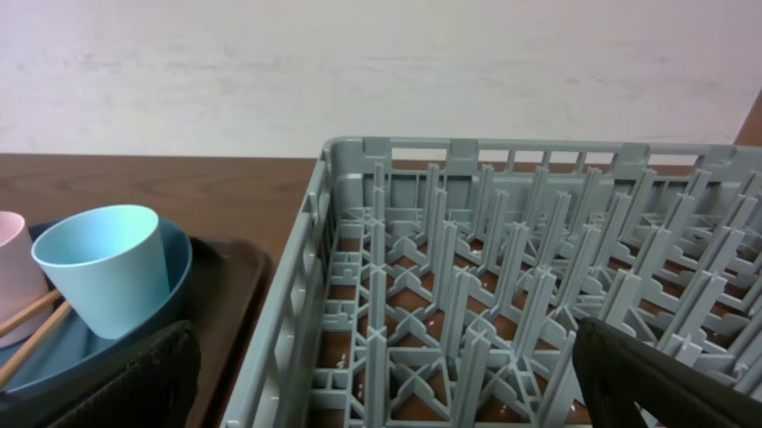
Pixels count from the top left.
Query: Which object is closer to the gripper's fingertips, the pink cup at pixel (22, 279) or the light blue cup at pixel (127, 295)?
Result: the light blue cup
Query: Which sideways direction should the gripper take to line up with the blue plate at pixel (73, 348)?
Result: left
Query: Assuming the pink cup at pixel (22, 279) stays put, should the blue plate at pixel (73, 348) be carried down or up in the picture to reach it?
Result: up
